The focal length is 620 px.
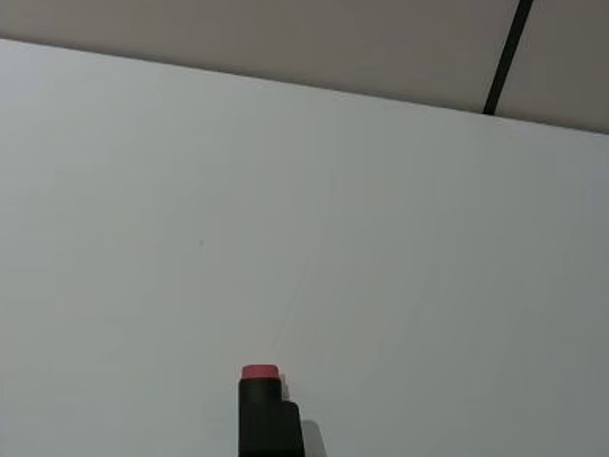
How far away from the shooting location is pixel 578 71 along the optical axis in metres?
0.25

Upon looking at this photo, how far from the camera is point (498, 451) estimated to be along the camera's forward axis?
0.683 feet

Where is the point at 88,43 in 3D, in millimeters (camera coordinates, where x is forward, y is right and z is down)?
(292, -105, -90)

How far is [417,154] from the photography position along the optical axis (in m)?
0.26

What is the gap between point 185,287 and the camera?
233 millimetres

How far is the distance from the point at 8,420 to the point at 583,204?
0.751 feet

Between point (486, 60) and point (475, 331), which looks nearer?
point (475, 331)

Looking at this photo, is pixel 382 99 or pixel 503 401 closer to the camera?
pixel 503 401

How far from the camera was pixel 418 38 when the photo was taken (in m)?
0.25

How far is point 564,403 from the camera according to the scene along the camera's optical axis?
0.22 metres

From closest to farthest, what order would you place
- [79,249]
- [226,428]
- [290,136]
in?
1. [226,428]
2. [79,249]
3. [290,136]

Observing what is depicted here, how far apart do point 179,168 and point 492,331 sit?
0.458 feet

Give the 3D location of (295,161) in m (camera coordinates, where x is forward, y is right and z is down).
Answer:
(0.259, -0.004, -0.028)

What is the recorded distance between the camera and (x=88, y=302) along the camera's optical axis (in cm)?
22.9

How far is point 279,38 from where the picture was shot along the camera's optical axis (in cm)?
26.5

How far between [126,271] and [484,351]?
13.7cm

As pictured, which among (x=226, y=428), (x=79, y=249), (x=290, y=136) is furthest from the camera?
(x=290, y=136)

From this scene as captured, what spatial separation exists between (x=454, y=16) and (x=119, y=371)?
0.18 metres

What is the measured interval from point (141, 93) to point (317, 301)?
0.13 metres

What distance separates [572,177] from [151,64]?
18.9cm

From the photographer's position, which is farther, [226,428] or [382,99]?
[382,99]

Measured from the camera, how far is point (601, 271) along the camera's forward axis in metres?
0.24

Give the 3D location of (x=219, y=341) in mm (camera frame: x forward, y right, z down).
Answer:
(222, -31, 41)
